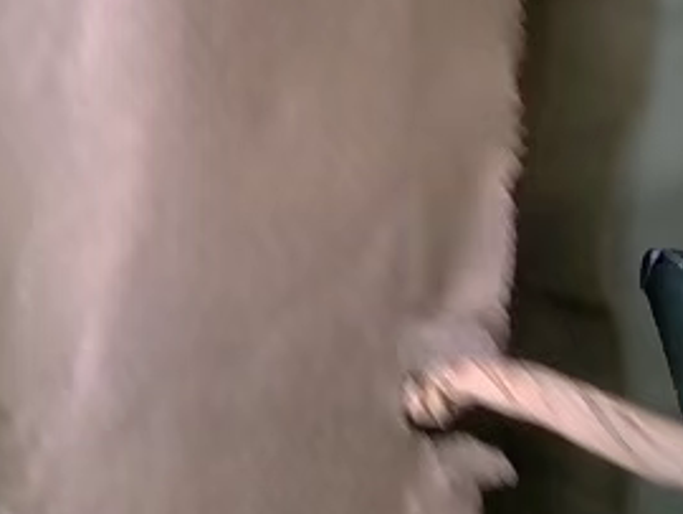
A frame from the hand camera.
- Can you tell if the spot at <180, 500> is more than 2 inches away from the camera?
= yes
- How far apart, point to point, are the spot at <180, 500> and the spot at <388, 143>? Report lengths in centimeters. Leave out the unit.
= 5.0
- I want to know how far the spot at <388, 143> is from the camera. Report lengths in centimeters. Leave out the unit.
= 12.5
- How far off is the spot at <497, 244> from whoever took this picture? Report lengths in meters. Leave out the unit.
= 0.119
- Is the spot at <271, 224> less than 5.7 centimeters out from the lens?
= no
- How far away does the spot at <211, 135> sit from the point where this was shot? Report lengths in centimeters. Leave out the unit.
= 13.6
